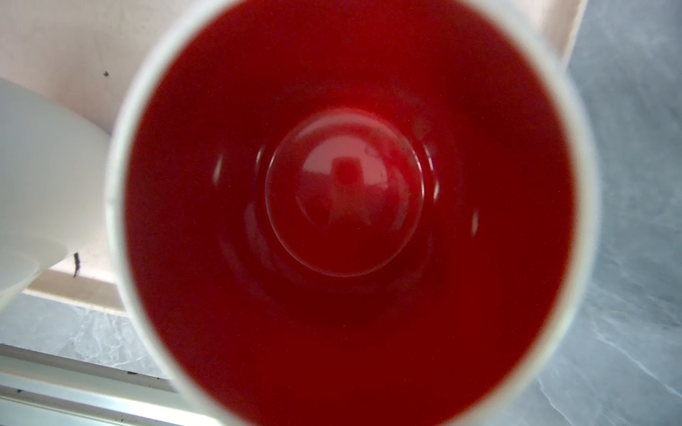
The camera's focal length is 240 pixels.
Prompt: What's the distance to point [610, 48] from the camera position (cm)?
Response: 10.9 centimeters

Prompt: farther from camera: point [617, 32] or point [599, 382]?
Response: Point [599, 382]

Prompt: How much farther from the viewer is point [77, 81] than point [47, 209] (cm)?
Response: 3.4 centimeters

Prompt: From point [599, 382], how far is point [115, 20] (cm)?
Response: 30.6 centimeters

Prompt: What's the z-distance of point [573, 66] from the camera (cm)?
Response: 11.1 centimeters

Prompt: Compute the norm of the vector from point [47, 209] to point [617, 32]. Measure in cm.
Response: 24.5 centimeters

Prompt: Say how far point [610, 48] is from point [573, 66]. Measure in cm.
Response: 1.6 centimeters

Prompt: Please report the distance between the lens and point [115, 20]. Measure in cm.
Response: 11.7 centimeters

